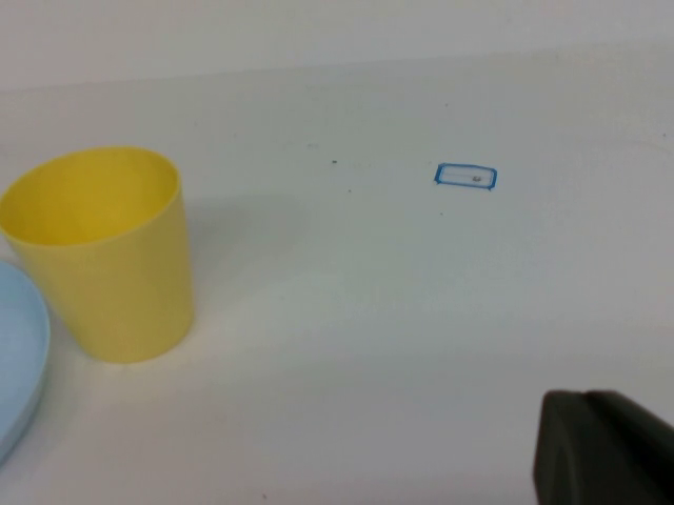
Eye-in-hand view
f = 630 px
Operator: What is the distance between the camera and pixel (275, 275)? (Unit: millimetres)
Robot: 367 mm
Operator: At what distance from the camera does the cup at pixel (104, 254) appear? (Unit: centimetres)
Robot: 26.8 cm
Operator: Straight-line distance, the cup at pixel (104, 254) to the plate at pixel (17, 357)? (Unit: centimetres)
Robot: 10.5 cm
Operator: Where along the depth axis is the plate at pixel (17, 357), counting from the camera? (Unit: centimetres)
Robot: 33.0 cm
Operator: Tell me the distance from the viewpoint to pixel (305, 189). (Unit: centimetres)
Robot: 42.7 cm
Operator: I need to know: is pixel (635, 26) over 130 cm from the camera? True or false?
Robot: false
